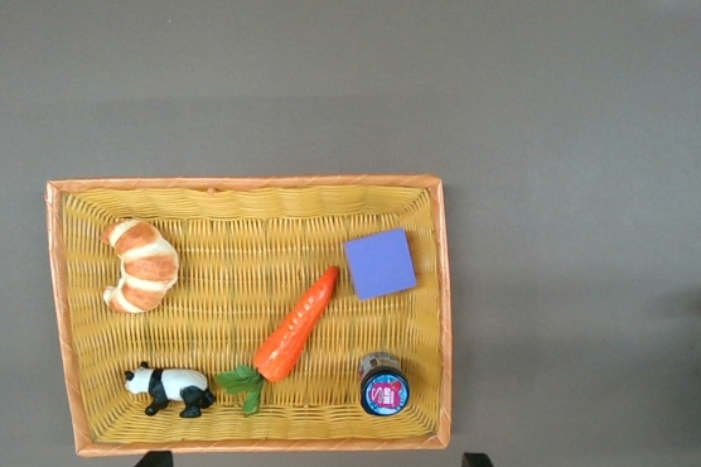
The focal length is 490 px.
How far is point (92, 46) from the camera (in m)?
0.52
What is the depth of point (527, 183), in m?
0.55
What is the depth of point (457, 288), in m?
0.56
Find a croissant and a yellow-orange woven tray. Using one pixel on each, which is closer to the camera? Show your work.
Croissant: at (149, 259), depth ≈ 49.6 cm
Yellow-orange woven tray: at (256, 240), depth ≈ 54.6 cm
Compare the depths: 49.6 < 54.6
Closer: croissant
